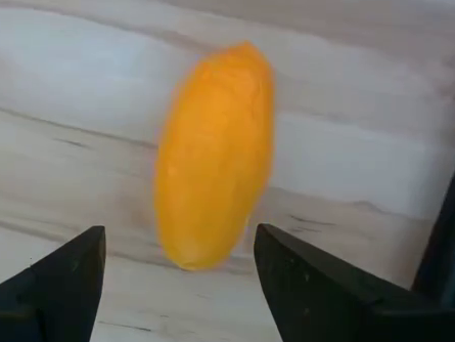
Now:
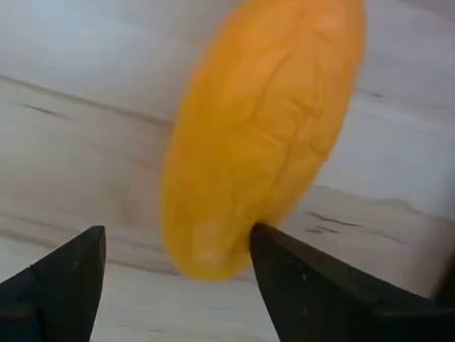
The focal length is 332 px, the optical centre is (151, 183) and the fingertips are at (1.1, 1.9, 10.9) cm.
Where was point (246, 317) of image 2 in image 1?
[246, 308]
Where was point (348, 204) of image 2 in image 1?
[322, 207]
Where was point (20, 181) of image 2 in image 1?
[57, 196]
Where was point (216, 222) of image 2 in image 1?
[192, 224]
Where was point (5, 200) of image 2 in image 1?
[47, 210]
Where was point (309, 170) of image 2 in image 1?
[253, 184]
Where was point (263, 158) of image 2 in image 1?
[216, 174]
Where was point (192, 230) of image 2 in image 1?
[175, 231]
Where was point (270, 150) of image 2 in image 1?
[220, 168]
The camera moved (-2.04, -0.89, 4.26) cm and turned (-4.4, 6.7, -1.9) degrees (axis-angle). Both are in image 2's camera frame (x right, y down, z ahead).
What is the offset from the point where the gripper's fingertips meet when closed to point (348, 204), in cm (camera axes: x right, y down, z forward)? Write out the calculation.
Match in image 1: (322, 207)
Lens distortion: small
Without the rotation = (322, 207) rotated by (4.4, -6.7, 1.9) degrees = (275, 186)
Parallax in x = 275 - 348 = -73 px
Pixels from centre = 275 - 151 = 124 px
Depth = (focal length * move right - pixels from centre * move ahead) / parallax = (332 * (-2.04) - 124 * 4.26) / (-73) = (-677.28 - 528.24) / (-73) = -1205.52 / (-73) = 16.5 cm
Right of the camera = (x - centre x) * depth / focal length = (348 - 151) * 16.5 / 332 = 9.8 cm
Down from the camera = (y - centre y) * depth / focal length = (204 - 183) * 16.5 / 332 = 1.0 cm
Offset = (right, down, depth) - fingertips = (9.8, 1.0, 16.5) - (1.1, 1.9, 10.9) = (8.7, -0.9, 5.6) cm
Between the fingers? no
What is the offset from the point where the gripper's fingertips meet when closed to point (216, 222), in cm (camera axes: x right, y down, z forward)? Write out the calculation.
Match in image 1: (192, 224)
Lens distortion: small
Without the rotation = (192, 224) rotated by (4.4, -6.7, 1.9) degrees = (152, 199)
Parallax in x = 152 - 216 = -64 px
Pixels from centre = 152 - 151 = 1 px
Depth = (focal length * move right - pixels from centre * move ahead) / parallax = (332 * (-2.04) - 1 * 4.26) / (-64) = (-677.28 - 4.26) / (-64) = -681.54 / (-64) = 10.6 cm
Right of the camera = (x - centre x) * depth / focal length = (216 - 151) * 10.6 / 332 = 2.1 cm
Down from the camera = (y - centre y) * depth / focal length = (222 - 183) * 10.6 / 332 = 1.2 cm
Offset = (right, down, depth) - fingertips = (2.1, 1.2, 10.6) - (1.1, 1.9, 10.9) = (1.0, -0.7, -0.3) cm
Between the fingers? yes
